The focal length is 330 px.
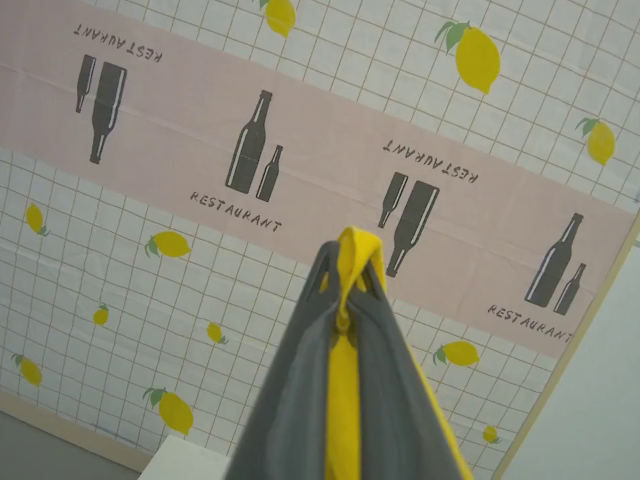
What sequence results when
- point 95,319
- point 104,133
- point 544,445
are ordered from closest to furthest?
point 104,133, point 95,319, point 544,445

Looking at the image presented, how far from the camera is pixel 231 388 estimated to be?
0.670 m

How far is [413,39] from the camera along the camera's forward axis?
1.684 feet

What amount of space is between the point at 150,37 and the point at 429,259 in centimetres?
62.1

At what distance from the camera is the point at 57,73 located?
22.14 inches

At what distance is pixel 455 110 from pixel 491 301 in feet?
1.147

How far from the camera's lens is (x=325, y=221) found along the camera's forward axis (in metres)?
0.584

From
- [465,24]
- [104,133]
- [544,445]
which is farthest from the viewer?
[544,445]

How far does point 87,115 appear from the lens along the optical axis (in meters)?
0.575

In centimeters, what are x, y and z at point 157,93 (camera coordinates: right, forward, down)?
(-28.3, 55.8, -25.5)

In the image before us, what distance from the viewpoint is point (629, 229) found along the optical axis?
1.798 feet

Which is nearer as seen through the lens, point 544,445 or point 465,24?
point 465,24

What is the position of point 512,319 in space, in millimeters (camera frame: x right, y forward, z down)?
(360, 596, 149)

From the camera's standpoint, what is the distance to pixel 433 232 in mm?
575

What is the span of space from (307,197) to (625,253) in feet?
1.930

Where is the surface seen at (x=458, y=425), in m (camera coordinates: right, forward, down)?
(0.276, 0.643, 0.370)

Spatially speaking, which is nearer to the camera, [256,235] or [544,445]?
[256,235]

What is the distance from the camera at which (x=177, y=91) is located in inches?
21.85

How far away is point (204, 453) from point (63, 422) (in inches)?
13.16

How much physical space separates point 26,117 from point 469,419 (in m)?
1.026

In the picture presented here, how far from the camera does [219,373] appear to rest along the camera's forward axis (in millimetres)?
666

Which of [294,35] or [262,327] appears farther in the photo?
[262,327]

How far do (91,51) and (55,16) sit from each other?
3.59 inches
